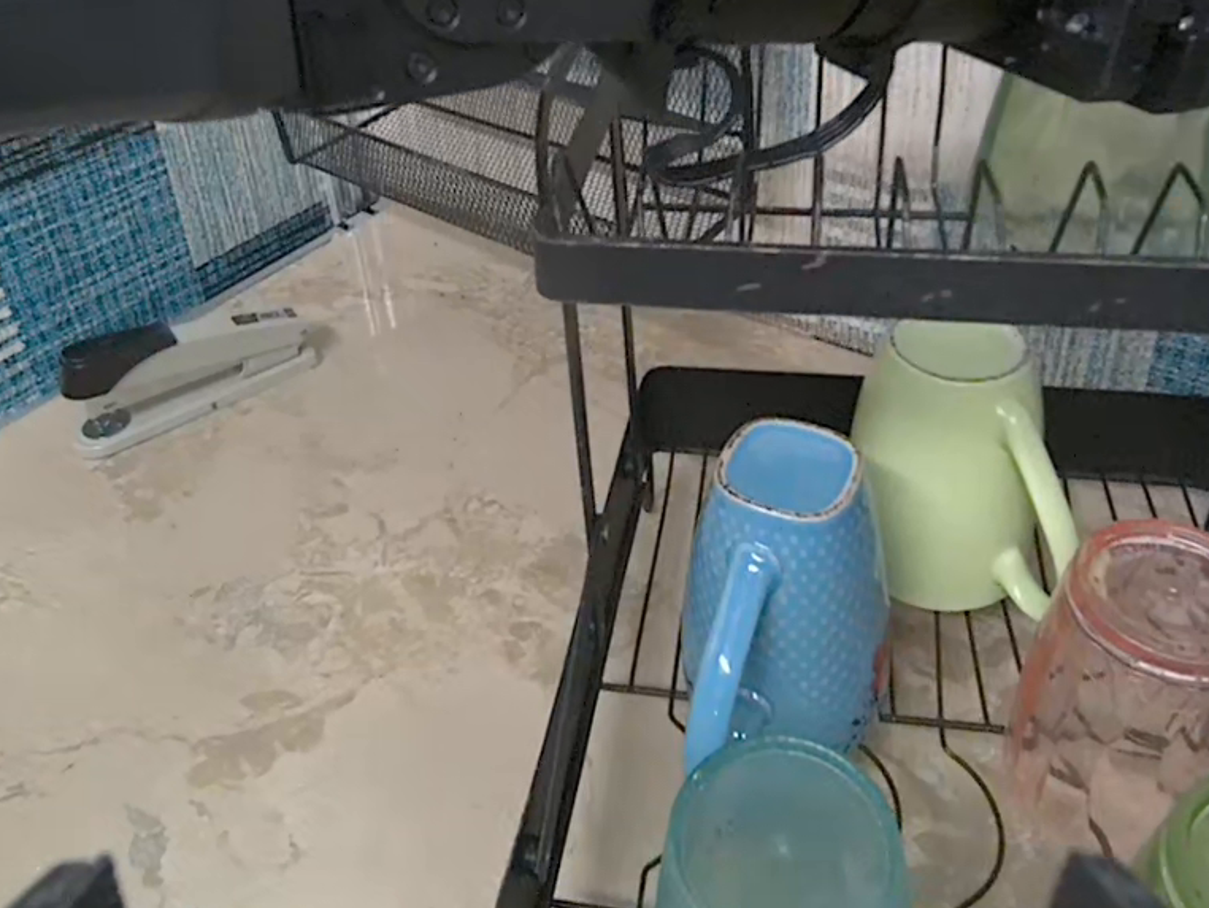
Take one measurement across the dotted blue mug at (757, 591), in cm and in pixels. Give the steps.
Real span ≈ 7.3 cm
Opposite edges: (686, 595), (884, 585)
Span in pixels = √((884 − 686)² + (595 − 585)²) = 198 px
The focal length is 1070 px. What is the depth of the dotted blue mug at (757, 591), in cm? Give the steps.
Distance from the camera = focal length × real span / span in pixels = 1070 × 7.3 / 198 = 39.4 cm
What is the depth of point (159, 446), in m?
0.659
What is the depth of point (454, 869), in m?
0.422
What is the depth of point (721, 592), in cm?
39.6
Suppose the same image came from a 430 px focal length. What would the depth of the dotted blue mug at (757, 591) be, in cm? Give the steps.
Distance from the camera = focal length × real span / span in pixels = 430 × 7.3 / 198 = 15.9 cm
